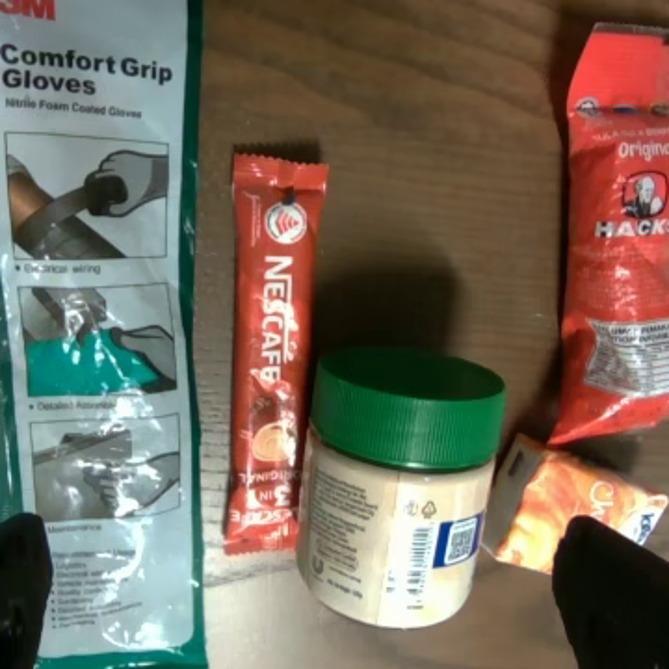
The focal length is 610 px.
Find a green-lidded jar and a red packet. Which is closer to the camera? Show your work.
Green-lidded jar: at (407, 415), depth ≈ 18.3 cm
Red packet: at (279, 188), depth ≈ 21.0 cm
Compare the depths: 18.3 < 21.0
Closer: green-lidded jar
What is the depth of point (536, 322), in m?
0.258
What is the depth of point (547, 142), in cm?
23.9
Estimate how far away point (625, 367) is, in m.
0.230
